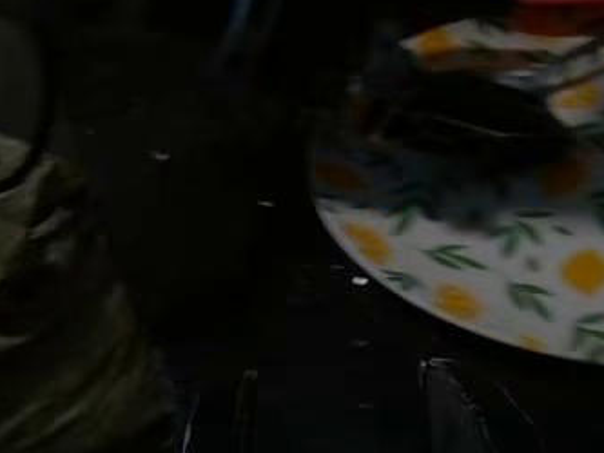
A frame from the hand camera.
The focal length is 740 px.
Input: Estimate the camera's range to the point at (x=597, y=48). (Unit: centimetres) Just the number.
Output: 29.4
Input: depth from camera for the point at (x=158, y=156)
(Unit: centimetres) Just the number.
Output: 28.8
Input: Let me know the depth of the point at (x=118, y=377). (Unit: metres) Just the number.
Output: 0.930
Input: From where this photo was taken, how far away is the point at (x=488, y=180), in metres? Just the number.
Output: 0.250
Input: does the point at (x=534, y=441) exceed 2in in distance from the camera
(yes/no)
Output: yes
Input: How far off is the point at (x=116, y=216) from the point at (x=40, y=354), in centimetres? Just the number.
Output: 67.3
